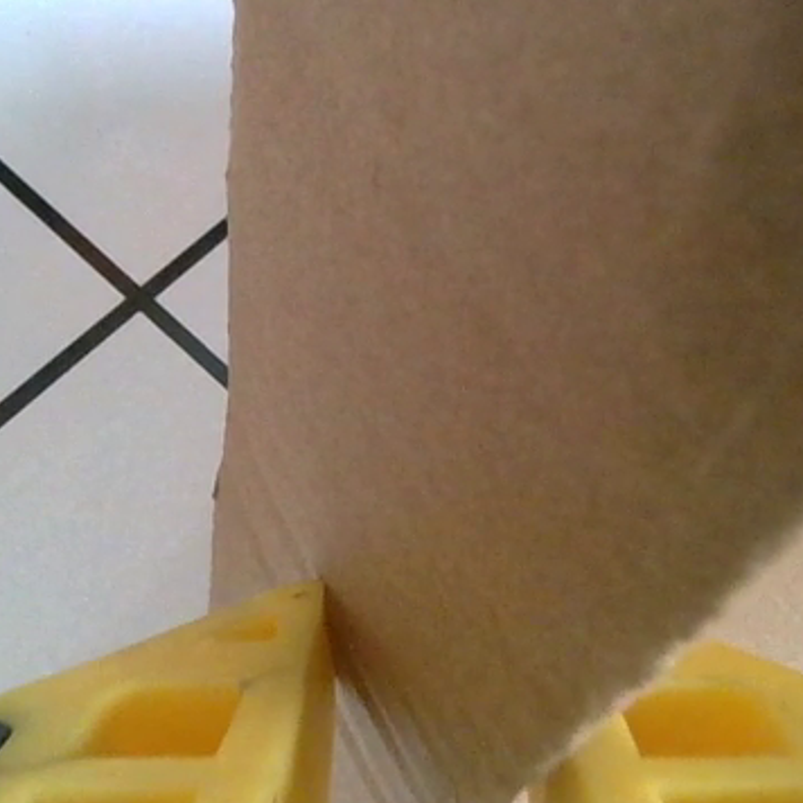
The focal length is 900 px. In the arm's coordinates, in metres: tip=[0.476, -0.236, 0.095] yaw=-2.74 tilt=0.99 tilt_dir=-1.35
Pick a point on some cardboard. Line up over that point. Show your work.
Cardboard: at (684, 102)
Spot straight below the gripper: (430, 630)
Error right in the picture ≈ -0.005 m (measured in the arm's xy plane; from this camera angle, the point appears right of the landing spot)
Error up in the picture ≈ 0.015 m
Picture right, in the arm's axes = (cos(yaw), sin(yaw)) = (cos(-2.74), sin(-2.74)) = (-0.920, -0.391)
Picture up, in the arm's axes = (-sin(yaw), cos(yaw)) = (0.391, -0.920)
Move = error right × picture right + error up × picture up = -0.005 × (-0.920, -0.391) + 0.015 × (0.391, -0.920) = (0.010, -0.012) m
New position = tip + move = (0.476, -0.236) + (0.010, -0.012) = (0.486, -0.248) m
Length of the move = √(0.010² + (-0.012)²) = 0.016 m
Lined up to begin with (within 0.02 m)? 0.016 < 0.02, so yes
